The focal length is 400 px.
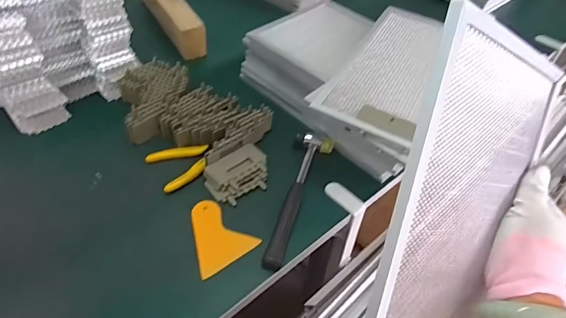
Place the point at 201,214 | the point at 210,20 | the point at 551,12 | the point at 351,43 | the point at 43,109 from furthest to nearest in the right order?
the point at 551,12, the point at 210,20, the point at 351,43, the point at 43,109, the point at 201,214

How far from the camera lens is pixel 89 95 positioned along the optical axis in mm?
690

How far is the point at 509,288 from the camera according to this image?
0.330 meters

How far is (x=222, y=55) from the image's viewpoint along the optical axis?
80.6cm

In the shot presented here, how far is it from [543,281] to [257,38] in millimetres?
526

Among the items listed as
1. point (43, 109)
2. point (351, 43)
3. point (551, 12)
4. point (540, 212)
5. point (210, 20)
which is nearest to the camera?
point (540, 212)

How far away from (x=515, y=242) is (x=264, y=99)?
0.471 m

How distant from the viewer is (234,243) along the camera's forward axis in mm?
514

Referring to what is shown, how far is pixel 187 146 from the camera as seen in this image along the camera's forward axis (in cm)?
60.2

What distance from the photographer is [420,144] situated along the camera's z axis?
0.836ft

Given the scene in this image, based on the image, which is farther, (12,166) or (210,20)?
(210,20)

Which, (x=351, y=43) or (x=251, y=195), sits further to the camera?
(x=351, y=43)

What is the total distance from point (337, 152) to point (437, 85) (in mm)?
379

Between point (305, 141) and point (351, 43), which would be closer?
point (305, 141)

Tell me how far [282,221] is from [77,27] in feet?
1.469

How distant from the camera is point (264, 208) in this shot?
1.825ft

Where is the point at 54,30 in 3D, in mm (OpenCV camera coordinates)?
(-348, -195, 605)

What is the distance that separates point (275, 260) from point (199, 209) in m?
0.132

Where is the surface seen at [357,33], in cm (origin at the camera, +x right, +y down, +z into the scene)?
(14.0, -23.5, 74.8)

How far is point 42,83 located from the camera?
1.954ft

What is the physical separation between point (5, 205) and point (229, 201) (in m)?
0.308

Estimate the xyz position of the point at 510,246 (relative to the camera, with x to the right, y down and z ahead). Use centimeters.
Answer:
(19.5, 7.5, 34.1)

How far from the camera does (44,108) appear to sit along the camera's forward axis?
0.609 meters
